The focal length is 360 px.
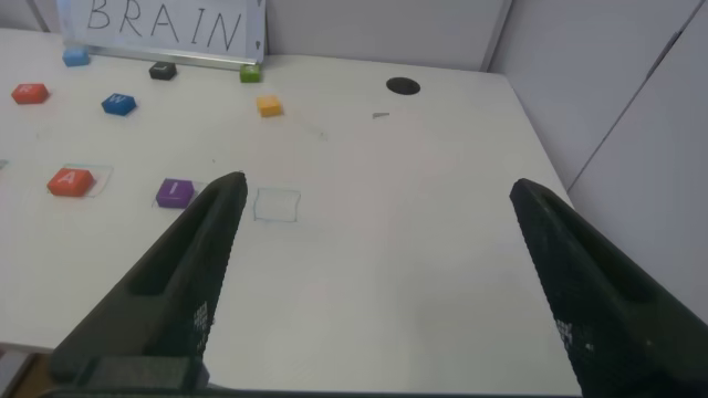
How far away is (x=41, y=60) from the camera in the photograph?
23.25 inches

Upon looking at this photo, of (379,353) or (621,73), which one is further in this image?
(621,73)

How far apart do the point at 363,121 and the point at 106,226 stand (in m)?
0.35

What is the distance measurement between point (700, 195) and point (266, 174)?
1.436ft

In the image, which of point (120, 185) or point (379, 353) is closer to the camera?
point (379, 353)

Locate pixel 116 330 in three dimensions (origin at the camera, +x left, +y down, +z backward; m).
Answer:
(0.046, 0.025, -0.069)

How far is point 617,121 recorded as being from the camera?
41.4 centimetres

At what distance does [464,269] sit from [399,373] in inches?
5.01

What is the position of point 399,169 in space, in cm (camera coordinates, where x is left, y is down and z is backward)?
(-6.3, -4.3, -46.5)

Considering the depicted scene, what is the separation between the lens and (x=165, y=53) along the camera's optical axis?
1.980 ft

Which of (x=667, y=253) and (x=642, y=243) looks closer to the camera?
(x=667, y=253)

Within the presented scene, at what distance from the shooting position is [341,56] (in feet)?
2.19

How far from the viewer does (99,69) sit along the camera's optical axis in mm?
583

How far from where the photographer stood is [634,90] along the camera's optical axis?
0.39m

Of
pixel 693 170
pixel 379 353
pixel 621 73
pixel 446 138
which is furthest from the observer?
pixel 446 138

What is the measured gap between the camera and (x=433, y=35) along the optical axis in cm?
64.3

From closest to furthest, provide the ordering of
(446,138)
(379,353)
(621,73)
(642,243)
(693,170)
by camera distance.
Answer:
1. (379,353)
2. (693,170)
3. (642,243)
4. (621,73)
5. (446,138)

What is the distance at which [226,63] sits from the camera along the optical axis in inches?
23.65

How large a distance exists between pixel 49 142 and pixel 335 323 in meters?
0.44

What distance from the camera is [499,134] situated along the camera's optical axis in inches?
21.08

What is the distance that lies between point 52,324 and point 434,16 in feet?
2.18

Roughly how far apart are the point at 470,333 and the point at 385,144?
275mm

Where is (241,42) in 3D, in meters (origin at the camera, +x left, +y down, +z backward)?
(0.183, -0.268, -0.597)
